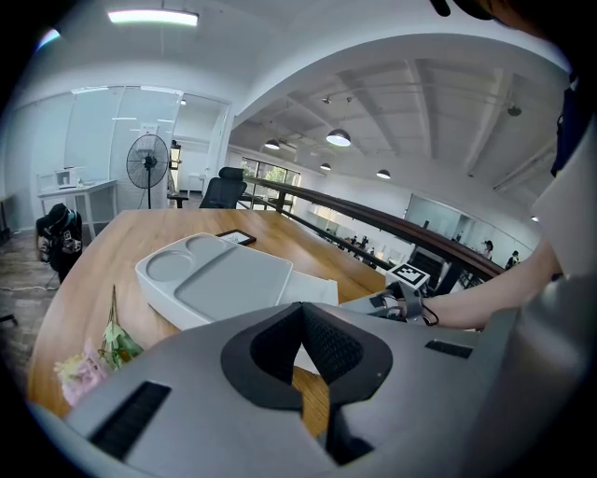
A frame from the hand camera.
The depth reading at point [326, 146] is 563.8 centimeters.
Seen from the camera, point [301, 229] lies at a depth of 83.7 centimeters.
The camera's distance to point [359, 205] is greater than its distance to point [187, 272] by 52.9 centimeters.
